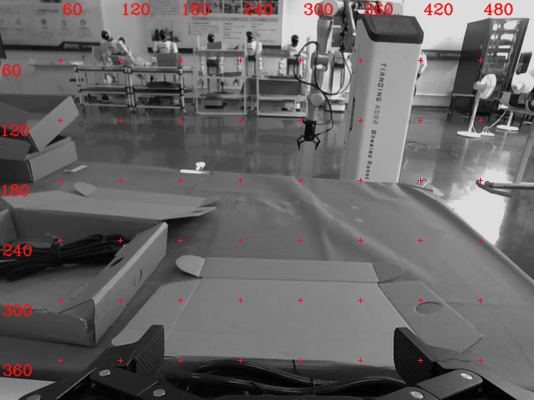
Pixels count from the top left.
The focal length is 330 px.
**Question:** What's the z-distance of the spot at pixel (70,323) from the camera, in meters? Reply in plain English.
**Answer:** 0.293 m or so.

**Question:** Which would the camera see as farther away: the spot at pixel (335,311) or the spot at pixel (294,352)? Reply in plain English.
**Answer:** The spot at pixel (335,311), by depth.

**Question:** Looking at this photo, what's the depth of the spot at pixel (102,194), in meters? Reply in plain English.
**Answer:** Maybe 0.613 m.

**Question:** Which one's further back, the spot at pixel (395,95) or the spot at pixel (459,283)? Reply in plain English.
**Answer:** The spot at pixel (395,95), I'd say.

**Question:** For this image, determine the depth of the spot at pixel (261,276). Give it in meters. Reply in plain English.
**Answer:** The spot at pixel (261,276) sits about 0.409 m away.

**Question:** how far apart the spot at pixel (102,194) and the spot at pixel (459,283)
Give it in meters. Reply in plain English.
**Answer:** Straight line: 0.605 m.

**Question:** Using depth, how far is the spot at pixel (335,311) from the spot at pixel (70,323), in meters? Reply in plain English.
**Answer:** I'd say 0.252 m.

